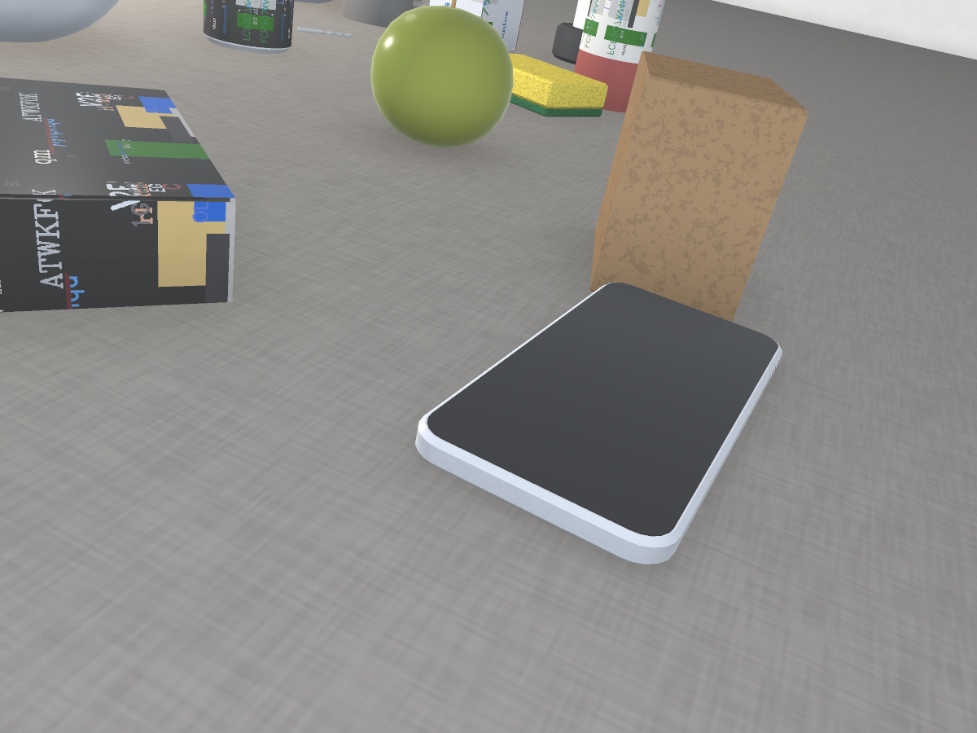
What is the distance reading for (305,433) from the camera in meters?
0.204

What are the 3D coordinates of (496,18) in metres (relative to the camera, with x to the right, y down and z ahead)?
(0.008, -0.355, 0.827)

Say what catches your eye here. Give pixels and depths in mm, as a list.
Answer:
- sponge (554,89): 600 mm

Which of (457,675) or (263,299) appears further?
(263,299)

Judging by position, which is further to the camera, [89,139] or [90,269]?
[89,139]

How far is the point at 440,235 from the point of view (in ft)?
1.135

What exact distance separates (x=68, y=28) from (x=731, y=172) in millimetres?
434

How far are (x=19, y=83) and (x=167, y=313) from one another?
0.445ft

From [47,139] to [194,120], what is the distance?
0.598 feet

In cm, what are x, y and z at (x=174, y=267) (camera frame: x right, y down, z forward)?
(-9.5, -3.0, 24.4)

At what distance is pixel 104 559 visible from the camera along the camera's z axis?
15.7 centimetres

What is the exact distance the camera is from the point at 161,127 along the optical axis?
0.291m

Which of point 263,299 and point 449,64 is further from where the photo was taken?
point 449,64

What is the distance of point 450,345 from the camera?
0.260 m

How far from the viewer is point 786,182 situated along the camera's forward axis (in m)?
0.566

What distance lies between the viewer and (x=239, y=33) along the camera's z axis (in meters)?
0.603

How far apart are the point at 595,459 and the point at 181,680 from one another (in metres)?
0.107

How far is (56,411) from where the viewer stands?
0.635ft
